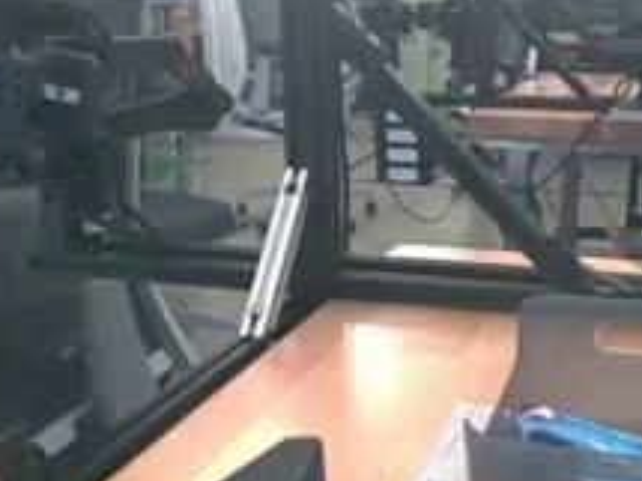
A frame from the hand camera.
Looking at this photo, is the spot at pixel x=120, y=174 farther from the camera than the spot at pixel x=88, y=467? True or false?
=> True.
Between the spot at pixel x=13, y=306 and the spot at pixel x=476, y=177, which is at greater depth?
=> The spot at pixel x=13, y=306.
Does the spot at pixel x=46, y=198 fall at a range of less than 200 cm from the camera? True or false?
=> True.
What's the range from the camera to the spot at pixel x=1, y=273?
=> About 114.9 cm.
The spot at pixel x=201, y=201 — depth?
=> About 95.8 cm.
